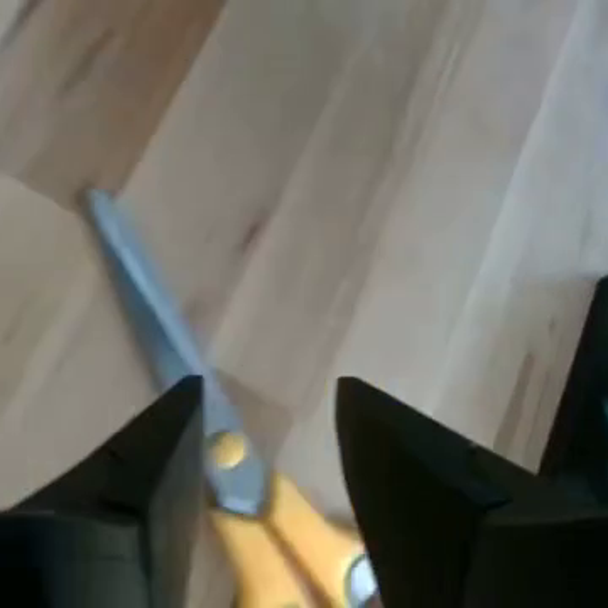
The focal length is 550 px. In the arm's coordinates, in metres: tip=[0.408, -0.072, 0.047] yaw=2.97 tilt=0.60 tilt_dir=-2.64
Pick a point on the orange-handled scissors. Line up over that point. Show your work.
Orange-handled scissors: pixel (271, 526)
Going straight down, the gripper lands at: (181, 368)
Offset right in the picture: about 0.030 m
Offset up in the picture: about -0.049 m
Picture right, in the arm's axes = (cos(yaw), sin(yaw)) = (cos(2.97), sin(2.97)) = (-0.985, 0.171)
Picture up, in the arm's axes = (-sin(yaw), cos(yaw)) = (-0.171, -0.985)
Move = offset right * picture right + offset up * picture up = 0.030 * (-0.985, 0.171) + (-0.049) * (-0.171, -0.985) = (-0.021, 0.053) m
Target = tip + move = (0.408, -0.072) + (-0.021, 0.053) = (0.387, -0.019) m
Distance to move = sqrt((-0.021)^2 + 0.053^2) = 0.057 m
Lined up before moving (within 0.02 m)? 0.057 >= 0.02, so no
